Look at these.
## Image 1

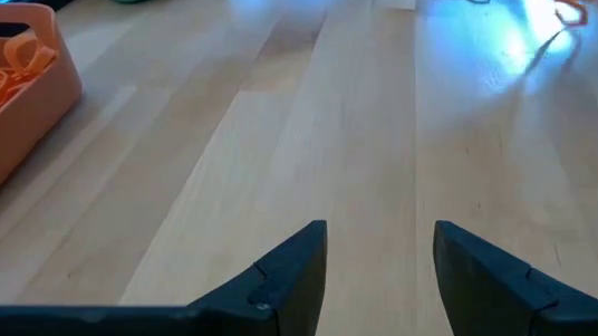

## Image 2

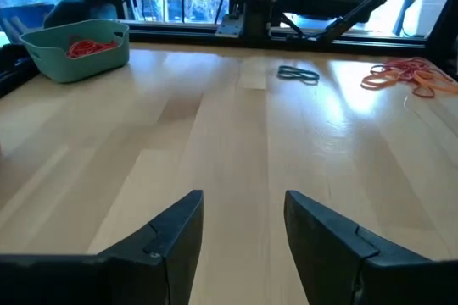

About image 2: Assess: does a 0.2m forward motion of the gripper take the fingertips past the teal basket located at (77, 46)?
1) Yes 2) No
2) No
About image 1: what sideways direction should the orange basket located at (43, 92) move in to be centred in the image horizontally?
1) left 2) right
2) right
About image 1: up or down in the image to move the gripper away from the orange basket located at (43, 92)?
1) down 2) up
1) down
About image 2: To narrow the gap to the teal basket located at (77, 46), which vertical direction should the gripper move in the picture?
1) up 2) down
1) up
